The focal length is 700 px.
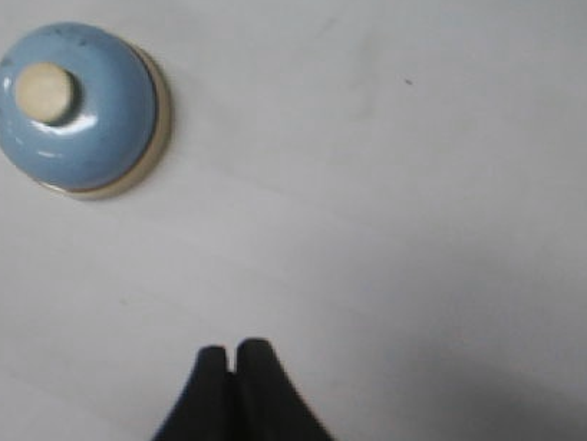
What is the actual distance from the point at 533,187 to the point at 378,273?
59 mm

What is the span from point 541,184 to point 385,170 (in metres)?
0.051

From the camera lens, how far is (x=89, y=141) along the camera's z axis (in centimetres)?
22.5

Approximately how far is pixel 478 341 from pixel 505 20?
10.9 centimetres

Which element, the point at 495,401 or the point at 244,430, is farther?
the point at 495,401

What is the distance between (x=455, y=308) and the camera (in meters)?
0.243

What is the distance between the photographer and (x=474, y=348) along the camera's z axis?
24.2 centimetres

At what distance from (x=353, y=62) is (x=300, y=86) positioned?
0.020 meters

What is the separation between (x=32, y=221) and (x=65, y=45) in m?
0.067

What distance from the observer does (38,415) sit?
0.813 ft

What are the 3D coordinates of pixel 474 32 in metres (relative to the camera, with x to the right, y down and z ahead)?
(0.062, -0.064, 0.246)

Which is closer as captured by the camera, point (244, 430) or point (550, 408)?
point (244, 430)

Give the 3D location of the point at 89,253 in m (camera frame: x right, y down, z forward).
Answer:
(-0.074, 0.012, 0.249)

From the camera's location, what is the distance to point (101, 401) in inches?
9.71

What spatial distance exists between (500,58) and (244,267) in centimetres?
11.3

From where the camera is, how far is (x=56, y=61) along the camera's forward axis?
0.224m

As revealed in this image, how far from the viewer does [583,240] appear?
242mm

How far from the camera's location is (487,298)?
0.242 m

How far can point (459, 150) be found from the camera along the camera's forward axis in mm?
245

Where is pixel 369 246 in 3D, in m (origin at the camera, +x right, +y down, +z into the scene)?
(0.026, 0.009, 0.245)
